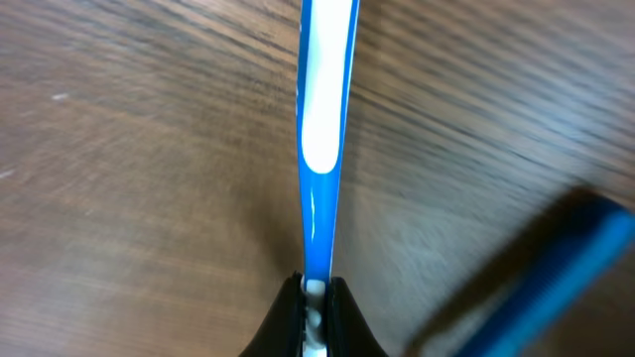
depth reading for pixel (255, 138) = 8.5 cm.
camera proximity pixel (342, 319) vs pixel (314, 331) = Pixel (342, 319).
d(pixel (432, 185), pixel (510, 106)) = 2.9 cm.
